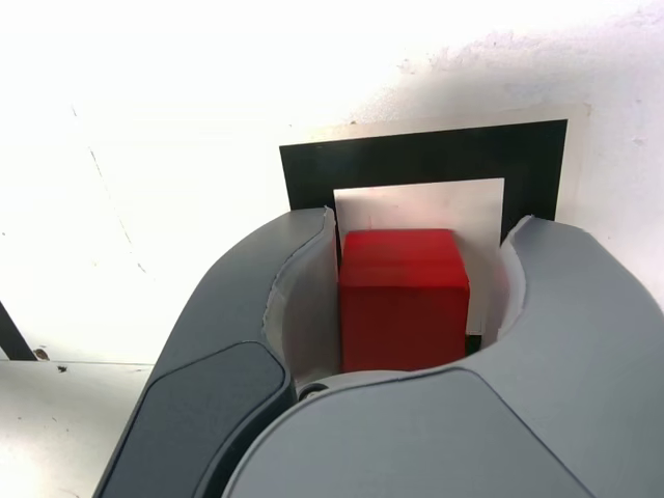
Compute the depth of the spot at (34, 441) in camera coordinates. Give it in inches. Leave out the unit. 10.9
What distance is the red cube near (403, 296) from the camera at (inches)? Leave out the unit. 4.9
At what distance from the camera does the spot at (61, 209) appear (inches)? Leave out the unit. 7.1
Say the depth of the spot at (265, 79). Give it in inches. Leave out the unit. 5.5
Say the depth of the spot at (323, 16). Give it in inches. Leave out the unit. 5.0
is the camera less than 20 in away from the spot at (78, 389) yep
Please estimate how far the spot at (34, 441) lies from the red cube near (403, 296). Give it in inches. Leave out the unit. 11.6
